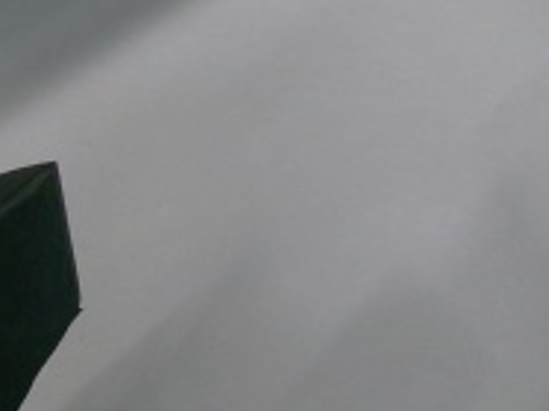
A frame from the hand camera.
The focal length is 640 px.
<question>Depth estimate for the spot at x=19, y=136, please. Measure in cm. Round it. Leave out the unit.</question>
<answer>15</answer>
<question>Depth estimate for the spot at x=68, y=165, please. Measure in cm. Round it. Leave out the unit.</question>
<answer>15</answer>
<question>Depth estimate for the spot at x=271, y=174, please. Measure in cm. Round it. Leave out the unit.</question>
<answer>14</answer>
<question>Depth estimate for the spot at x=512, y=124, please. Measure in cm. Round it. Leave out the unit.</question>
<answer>14</answer>
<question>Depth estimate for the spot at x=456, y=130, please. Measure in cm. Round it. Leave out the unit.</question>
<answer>14</answer>
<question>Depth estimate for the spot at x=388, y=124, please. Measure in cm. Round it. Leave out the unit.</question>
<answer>15</answer>
